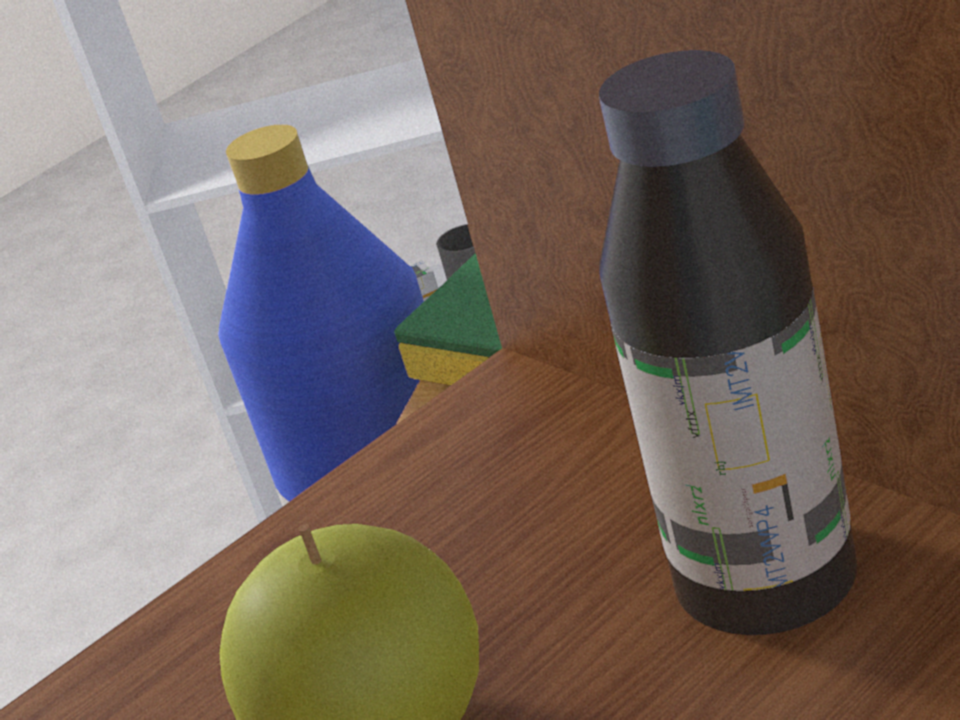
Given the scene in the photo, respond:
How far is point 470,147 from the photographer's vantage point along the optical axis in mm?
517

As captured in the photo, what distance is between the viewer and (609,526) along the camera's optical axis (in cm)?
47.2

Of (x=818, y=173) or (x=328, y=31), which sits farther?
(x=328, y=31)

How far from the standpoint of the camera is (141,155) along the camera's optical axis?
199.6 cm

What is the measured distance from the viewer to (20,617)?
7.740 feet

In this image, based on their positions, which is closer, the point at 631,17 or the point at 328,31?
the point at 631,17

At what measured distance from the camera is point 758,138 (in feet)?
1.382

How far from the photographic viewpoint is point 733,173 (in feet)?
1.205

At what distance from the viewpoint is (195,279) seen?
2.119 metres

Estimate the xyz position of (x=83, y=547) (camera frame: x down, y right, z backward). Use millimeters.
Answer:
(274, -579, -2467)

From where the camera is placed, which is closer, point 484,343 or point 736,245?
point 736,245

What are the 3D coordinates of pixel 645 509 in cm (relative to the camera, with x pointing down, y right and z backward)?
(4.2, 4.6, -47.4)

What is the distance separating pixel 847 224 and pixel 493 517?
0.138 m

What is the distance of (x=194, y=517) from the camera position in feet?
8.079

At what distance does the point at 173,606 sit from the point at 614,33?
0.206 meters

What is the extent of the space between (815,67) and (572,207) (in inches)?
4.52

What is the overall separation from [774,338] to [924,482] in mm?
91

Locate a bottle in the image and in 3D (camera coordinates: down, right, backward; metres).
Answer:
(721, 353), at (-0.001, 0.054, -0.377)
